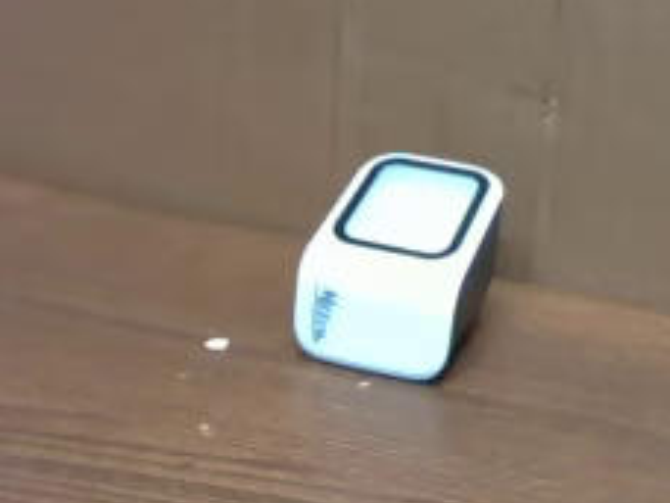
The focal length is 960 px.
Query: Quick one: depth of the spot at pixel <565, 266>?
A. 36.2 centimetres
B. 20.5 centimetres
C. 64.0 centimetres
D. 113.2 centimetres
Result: C. 64.0 centimetres
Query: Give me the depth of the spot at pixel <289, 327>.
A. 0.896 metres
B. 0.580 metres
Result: B. 0.580 metres
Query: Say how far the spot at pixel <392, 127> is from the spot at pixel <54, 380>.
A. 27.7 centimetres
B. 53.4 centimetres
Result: A. 27.7 centimetres
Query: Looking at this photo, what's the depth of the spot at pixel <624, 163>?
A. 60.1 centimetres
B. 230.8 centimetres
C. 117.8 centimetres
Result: A. 60.1 centimetres
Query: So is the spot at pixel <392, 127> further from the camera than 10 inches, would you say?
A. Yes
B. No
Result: A. Yes
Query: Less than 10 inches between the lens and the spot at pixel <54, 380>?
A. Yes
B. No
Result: B. No
